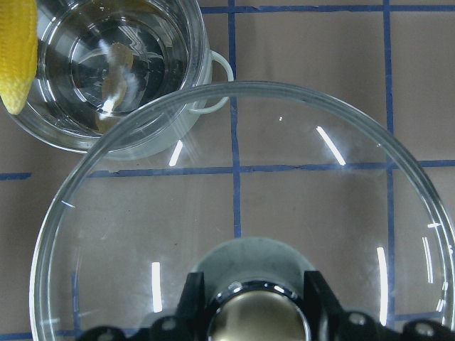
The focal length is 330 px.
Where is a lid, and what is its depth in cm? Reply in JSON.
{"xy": [291, 167], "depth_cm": 50.5}
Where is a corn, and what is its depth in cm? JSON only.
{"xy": [18, 13], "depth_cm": 30.1}
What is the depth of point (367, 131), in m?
0.21
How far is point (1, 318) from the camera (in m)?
0.49
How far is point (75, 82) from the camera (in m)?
0.45
